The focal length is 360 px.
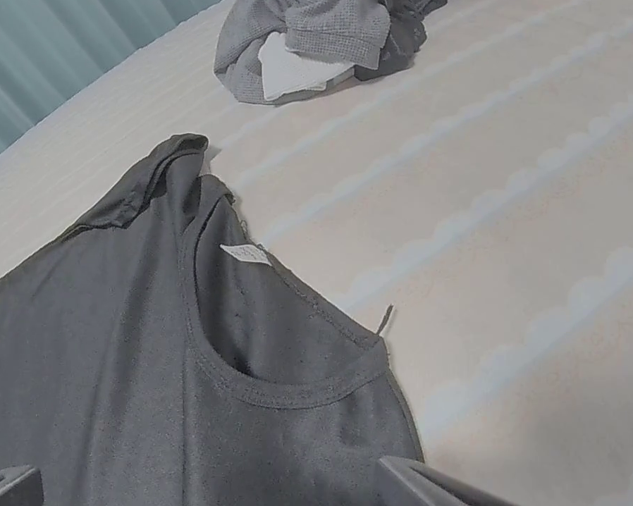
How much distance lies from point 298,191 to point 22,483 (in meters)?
0.25

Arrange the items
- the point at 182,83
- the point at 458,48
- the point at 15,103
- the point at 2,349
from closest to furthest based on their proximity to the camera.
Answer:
the point at 2,349
the point at 458,48
the point at 182,83
the point at 15,103

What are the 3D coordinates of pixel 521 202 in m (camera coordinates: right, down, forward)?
(0.121, -0.030, 0.213)

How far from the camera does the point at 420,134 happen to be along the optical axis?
27.8 centimetres

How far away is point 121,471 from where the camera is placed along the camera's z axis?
158 millimetres

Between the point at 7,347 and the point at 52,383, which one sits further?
the point at 7,347

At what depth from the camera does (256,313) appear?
0.20 meters

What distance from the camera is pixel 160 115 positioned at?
0.49 m

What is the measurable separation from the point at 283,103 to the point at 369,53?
0.334ft

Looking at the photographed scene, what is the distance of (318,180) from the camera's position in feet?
0.91

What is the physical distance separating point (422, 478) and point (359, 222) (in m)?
0.17

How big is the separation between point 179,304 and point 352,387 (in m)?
0.12

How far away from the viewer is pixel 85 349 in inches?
8.91

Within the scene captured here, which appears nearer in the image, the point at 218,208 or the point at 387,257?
the point at 387,257

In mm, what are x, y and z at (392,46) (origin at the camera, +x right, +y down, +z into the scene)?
(81, -192, 334)

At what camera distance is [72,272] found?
296 millimetres

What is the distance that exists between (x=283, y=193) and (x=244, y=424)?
6.83 inches

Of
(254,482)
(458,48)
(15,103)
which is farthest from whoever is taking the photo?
(15,103)

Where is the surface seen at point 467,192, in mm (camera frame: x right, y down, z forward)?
(94, -37, 230)

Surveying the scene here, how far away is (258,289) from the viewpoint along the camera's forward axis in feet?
0.70

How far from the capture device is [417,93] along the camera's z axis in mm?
315

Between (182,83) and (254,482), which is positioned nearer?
(254,482)

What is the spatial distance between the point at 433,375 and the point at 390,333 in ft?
0.10
